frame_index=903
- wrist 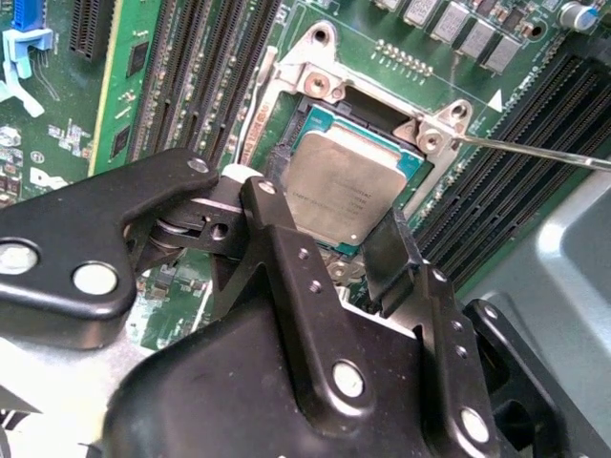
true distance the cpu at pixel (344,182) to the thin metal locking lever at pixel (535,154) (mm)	64
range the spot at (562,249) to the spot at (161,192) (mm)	157
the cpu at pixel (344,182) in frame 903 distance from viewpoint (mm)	143
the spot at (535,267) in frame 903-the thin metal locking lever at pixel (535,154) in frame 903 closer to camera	thin metal locking lever at pixel (535,154) in frame 903
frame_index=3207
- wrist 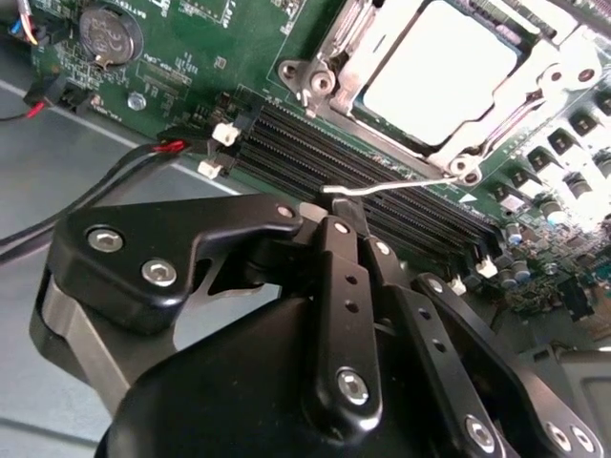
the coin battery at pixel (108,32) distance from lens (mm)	139
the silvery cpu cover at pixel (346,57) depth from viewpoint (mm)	138
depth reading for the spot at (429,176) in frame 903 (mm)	150
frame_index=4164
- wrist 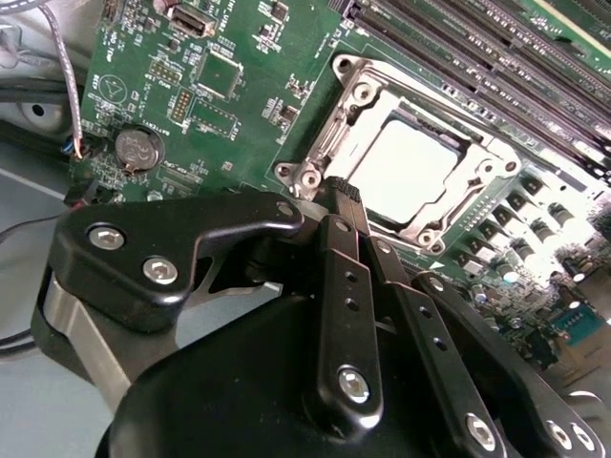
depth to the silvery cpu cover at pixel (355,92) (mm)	157
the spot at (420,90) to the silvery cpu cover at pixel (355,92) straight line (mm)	29
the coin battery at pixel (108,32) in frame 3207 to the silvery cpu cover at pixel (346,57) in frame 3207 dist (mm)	89
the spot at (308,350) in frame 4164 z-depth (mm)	74
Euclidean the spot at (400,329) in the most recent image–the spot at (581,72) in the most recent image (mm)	143
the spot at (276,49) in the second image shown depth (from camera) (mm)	143
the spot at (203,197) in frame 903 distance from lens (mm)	103
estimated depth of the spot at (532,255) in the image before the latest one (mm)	202
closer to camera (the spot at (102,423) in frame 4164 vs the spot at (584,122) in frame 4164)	spot at (102,423) in frame 4164
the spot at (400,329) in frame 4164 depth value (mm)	91
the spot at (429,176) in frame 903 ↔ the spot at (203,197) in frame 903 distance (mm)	91
